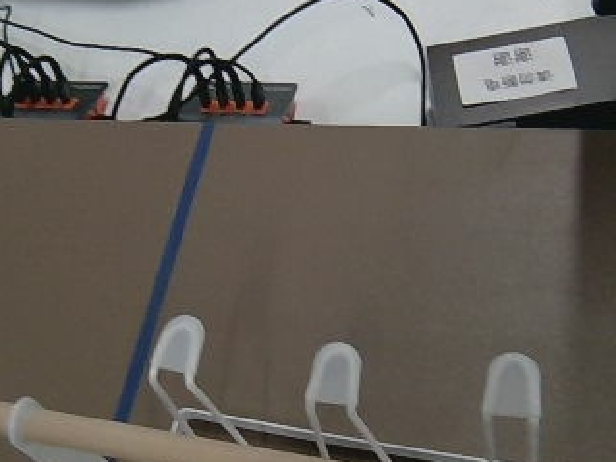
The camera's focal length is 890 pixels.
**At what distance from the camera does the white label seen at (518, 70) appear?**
Depth: 64.3 centimeters.

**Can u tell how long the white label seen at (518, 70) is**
Somewhere around 8.0 centimeters.

